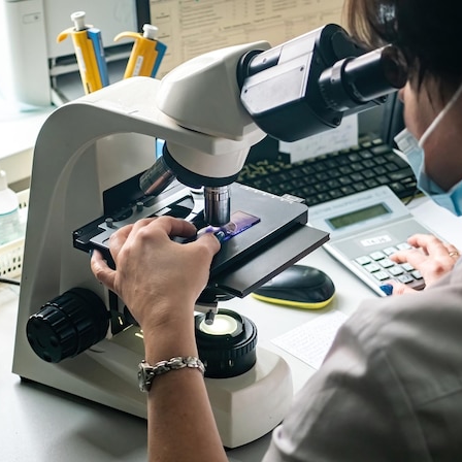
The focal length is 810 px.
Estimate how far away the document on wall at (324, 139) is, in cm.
157.7
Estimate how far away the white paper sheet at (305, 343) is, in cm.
118.8
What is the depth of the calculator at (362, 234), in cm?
140.3
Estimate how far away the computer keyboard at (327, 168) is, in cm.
152.0
